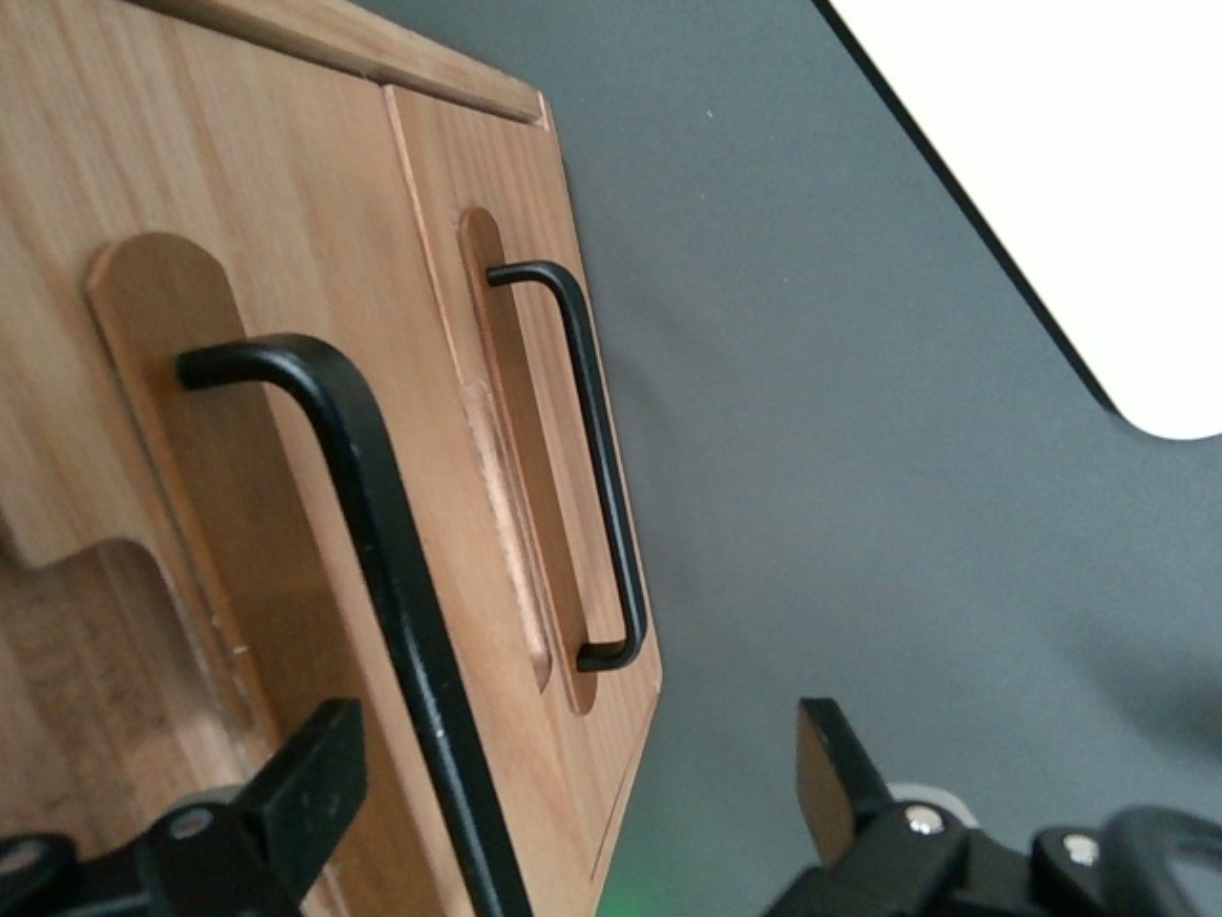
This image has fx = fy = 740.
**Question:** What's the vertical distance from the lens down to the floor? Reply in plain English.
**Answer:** It's 39.0 cm up.

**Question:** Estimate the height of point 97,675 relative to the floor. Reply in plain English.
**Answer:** It's 31.1 cm up.

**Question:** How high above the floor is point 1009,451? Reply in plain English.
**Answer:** Its height is 0.0 cm.

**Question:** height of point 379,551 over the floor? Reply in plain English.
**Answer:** It's 28.3 cm up.

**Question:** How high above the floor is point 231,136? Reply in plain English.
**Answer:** It's 24.2 cm up.

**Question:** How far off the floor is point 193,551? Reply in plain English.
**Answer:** Its height is 29.4 cm.

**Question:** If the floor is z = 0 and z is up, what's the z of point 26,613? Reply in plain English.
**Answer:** It's 31.7 cm up.

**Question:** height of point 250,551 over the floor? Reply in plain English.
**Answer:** It's 28.3 cm up.

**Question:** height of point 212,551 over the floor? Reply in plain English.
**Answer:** Its height is 29.1 cm.

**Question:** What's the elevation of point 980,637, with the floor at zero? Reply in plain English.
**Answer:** It's 0.0 cm up.

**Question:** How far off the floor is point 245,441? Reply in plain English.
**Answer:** It's 27.4 cm up.

